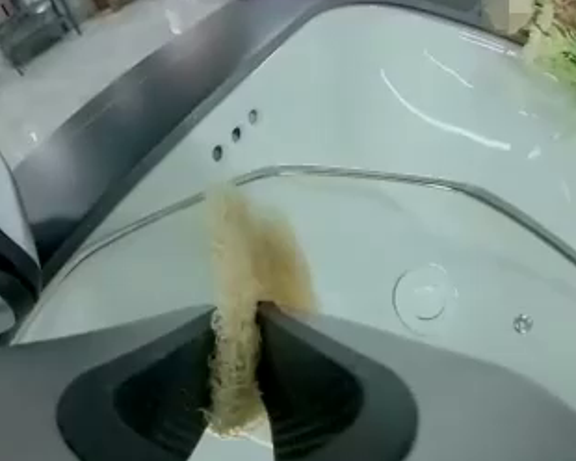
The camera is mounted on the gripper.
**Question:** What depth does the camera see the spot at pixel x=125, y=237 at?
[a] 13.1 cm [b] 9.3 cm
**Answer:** a

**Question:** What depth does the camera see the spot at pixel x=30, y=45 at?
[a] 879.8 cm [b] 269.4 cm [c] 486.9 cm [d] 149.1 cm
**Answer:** d

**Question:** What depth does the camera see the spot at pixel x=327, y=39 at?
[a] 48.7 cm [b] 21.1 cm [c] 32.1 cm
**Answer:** b

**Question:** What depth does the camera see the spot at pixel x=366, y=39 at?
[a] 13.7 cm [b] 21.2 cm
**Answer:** b

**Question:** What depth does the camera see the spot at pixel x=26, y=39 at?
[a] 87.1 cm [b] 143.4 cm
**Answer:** b

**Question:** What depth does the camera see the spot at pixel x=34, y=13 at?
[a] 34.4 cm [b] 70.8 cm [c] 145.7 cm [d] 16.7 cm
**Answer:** c

